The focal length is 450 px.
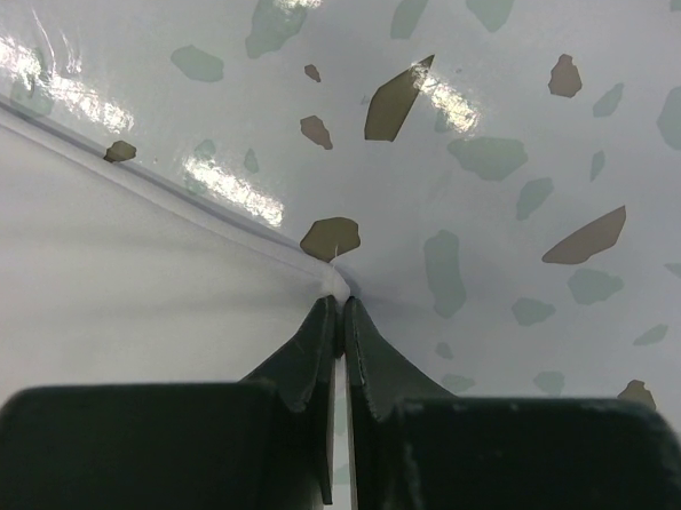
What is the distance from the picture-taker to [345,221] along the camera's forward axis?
139mm

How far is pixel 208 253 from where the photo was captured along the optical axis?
144 mm

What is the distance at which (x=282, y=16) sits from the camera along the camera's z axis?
116 mm

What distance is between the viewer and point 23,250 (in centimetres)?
14.5

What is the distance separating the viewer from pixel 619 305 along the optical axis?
150mm

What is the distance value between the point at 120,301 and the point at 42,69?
0.07 meters

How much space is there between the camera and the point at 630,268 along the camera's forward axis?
144mm

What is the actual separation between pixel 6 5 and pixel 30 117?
0.091ft

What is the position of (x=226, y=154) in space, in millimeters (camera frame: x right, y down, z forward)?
(-33, -29, 131)

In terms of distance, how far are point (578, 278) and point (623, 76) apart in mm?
62

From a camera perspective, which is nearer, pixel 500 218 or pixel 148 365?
pixel 500 218

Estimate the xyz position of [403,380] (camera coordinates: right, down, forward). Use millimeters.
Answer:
(11, 23, 81)

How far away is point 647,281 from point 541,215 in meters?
0.05

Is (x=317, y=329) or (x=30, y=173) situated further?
(x=30, y=173)

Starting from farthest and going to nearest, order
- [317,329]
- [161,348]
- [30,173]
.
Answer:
[161,348]
[30,173]
[317,329]

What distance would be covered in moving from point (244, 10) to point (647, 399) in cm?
19.1

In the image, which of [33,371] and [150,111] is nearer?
[150,111]

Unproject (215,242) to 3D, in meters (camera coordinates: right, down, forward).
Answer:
(-0.039, -0.004, 0.143)

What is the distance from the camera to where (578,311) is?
0.15m

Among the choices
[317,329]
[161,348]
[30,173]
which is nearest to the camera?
[317,329]

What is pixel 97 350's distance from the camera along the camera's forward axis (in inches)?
6.37

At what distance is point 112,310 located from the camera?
0.507 feet
